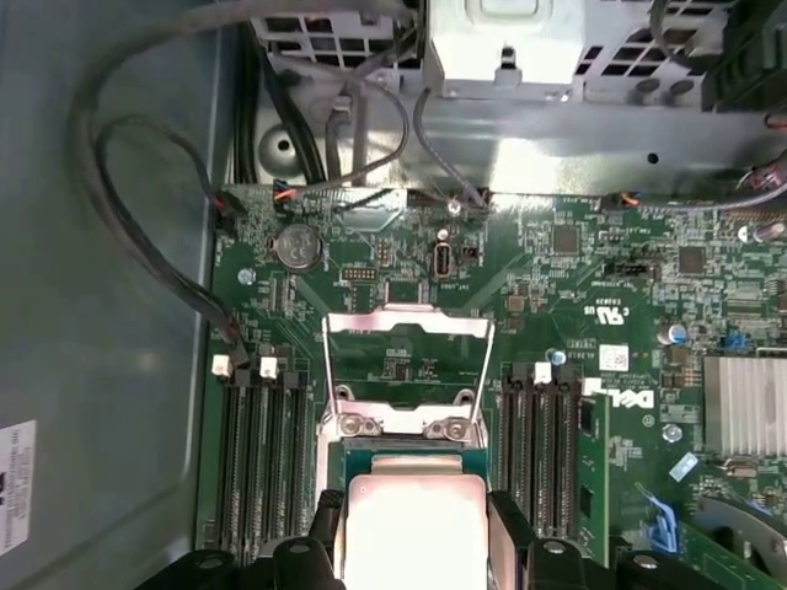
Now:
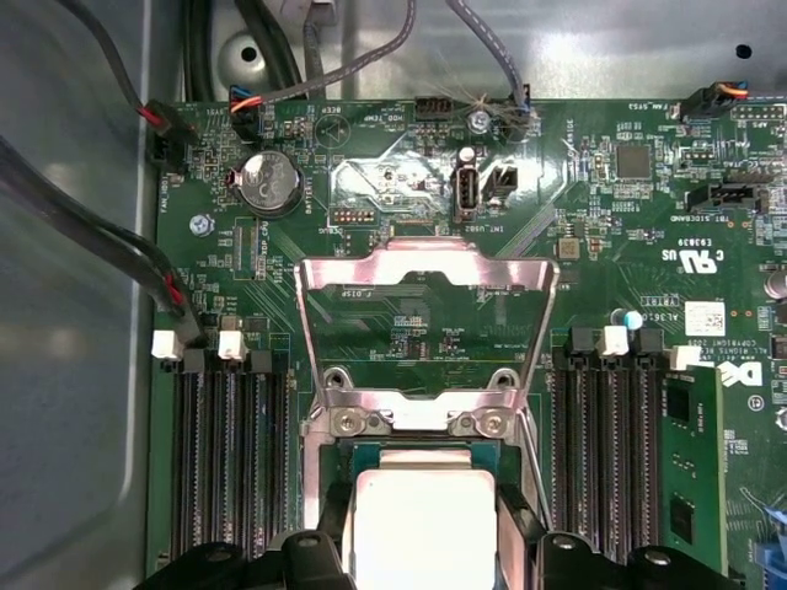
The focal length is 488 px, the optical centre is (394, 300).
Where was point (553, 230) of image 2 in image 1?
[505, 289]
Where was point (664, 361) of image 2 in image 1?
[579, 388]
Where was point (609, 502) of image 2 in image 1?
[538, 490]
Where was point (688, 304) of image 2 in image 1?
[601, 346]
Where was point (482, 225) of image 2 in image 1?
[453, 284]
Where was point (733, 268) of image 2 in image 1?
[635, 321]
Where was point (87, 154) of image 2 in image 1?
[175, 230]
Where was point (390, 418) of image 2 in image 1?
[381, 423]
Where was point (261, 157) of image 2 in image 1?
[293, 229]
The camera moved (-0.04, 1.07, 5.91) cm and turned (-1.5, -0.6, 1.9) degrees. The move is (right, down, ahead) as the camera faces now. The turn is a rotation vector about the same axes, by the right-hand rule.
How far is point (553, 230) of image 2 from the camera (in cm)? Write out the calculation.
Same point in image 1: (505, 289)
Lens distortion: small
With the camera's turn undone = (505, 289) rotated by (1.5, 0.6, -1.9) degrees = (510, 272)
Disparity in x = 510 − 553 = -43 px
Pixels from centre = 510 − 394 = 116 px
Depth = (focal length × move right − pixels from centre × move ahead) / disparity = (488 × (-0.04) − 116 × 5.91) / (-43) = (-19.52 − 685.56) / (-43) = -705.08 / (-43) = 16.4 cm
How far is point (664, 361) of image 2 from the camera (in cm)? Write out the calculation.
Same point in image 1: (579, 388)
Lens distortion: small
With the camera's turn undone = (579, 388) rotated by (1.5, 0.6, -1.9) degrees = (587, 369)
Disparity in x = 587 − 664 = -77 px
Pixels from centre = 587 − 394 = 193 px
Depth = (focal length × move right − pixels from centre × move ahead) / disparity = (488 × (-0.04) − 193 × 5.91) / (-77) = (-19.52 − 1140.63) / (-77) = -1160.15 / (-77) = 15.1 cm
